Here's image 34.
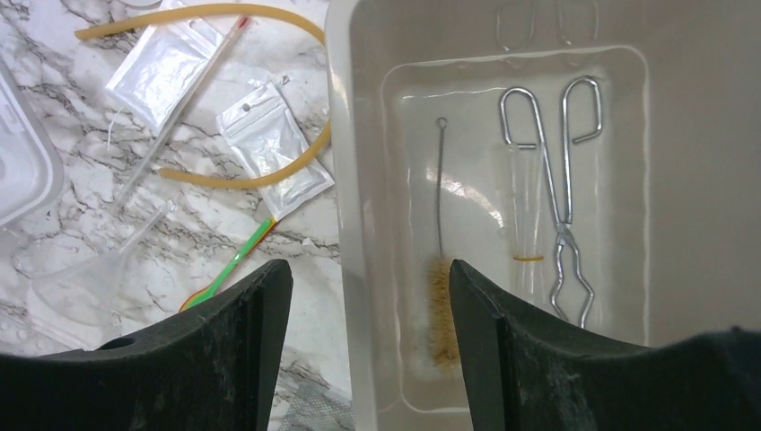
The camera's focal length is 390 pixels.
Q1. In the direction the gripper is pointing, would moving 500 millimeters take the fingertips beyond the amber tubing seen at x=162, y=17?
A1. yes

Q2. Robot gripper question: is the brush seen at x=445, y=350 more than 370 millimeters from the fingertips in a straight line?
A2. no

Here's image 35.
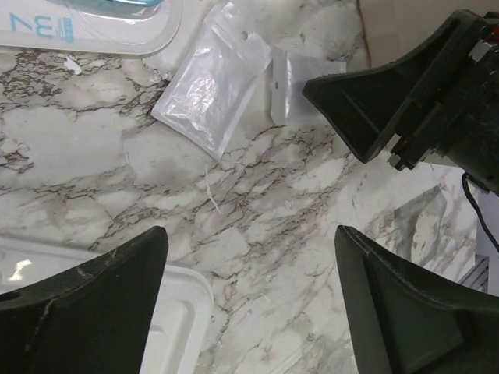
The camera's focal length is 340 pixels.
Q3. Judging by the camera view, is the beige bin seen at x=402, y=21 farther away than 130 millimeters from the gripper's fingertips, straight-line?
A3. yes

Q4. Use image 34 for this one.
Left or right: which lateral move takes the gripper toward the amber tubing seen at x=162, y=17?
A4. left

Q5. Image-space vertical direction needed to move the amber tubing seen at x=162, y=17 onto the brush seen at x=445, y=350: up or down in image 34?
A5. down

